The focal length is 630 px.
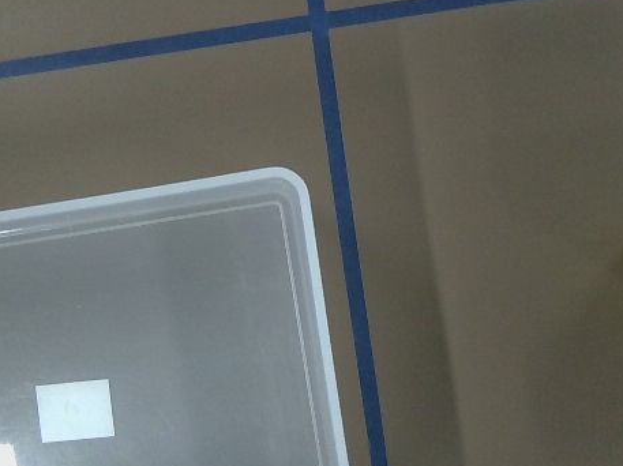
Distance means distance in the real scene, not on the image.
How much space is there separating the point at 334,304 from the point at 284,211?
63 mm

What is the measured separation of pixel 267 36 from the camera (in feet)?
1.21

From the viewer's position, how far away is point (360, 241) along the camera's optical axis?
37.8 centimetres

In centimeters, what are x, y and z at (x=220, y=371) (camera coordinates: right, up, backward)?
(-5.5, -8.2, -38.0)

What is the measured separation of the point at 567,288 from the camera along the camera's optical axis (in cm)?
38.2

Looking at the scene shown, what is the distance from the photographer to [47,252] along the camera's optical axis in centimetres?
37.4

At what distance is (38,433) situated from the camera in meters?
0.38

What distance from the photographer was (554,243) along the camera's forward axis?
14.97 inches

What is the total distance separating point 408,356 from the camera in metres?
0.38

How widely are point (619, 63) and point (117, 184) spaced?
0.995 feet

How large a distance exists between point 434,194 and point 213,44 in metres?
0.16

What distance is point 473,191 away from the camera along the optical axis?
377 mm

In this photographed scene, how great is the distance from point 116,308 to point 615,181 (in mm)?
304

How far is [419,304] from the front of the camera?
380 millimetres

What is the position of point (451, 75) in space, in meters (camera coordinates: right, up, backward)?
(0.082, 0.093, -0.373)

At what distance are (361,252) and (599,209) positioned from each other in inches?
5.55

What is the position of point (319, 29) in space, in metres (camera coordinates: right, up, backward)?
(0.005, 0.120, -0.370)

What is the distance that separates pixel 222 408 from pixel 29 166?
185mm
